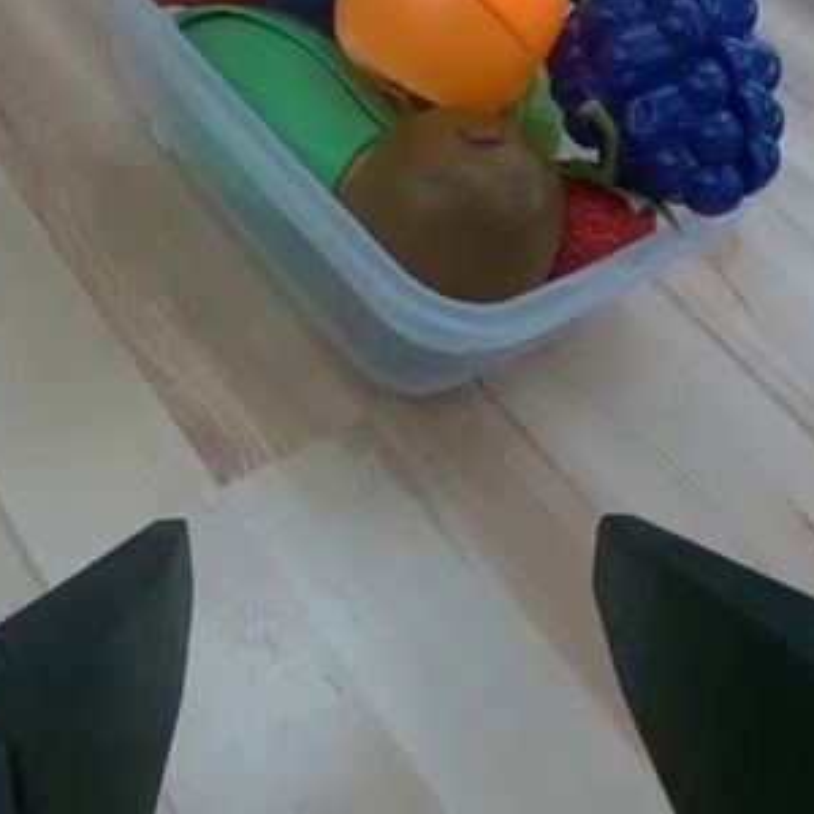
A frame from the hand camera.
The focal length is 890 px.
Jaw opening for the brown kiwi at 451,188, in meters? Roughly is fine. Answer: approx. 0.05 m
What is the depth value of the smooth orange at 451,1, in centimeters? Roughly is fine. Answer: approx. 19 cm
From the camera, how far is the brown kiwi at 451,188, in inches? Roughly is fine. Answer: approx. 7 in
